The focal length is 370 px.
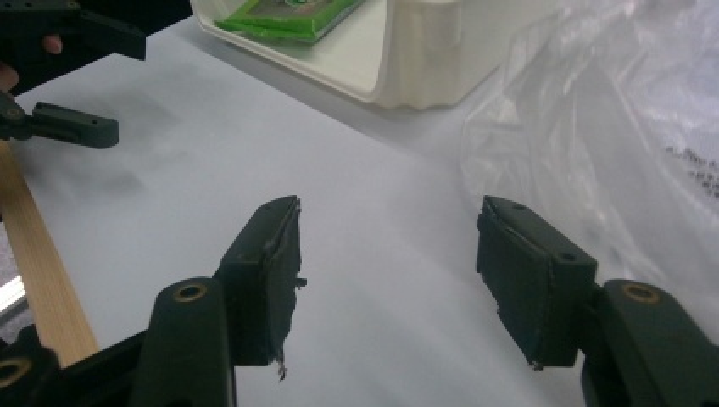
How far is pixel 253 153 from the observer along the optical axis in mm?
251

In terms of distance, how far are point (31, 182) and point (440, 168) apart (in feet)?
0.946

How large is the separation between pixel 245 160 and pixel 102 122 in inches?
3.29

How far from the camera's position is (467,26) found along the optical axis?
0.193 m

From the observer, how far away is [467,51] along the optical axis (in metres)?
0.211

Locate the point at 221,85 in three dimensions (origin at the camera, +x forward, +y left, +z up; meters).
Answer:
(0.307, 0.115, 0.098)

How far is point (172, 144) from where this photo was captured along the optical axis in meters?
0.270

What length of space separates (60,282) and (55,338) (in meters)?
0.034

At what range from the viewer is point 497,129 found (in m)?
0.201

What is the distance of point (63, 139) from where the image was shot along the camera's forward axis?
0.719 feet

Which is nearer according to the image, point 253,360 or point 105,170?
point 253,360

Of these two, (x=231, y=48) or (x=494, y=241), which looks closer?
(x=494, y=241)

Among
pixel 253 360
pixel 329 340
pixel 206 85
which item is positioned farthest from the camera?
pixel 206 85

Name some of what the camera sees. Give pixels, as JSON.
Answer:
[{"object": "bag", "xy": [611, 128]}]

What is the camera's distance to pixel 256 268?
70 mm

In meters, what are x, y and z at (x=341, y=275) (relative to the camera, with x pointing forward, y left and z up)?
(0.186, 0.009, -0.037)

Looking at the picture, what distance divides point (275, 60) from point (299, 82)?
0.024 metres

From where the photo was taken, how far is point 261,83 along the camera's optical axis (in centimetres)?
29.9
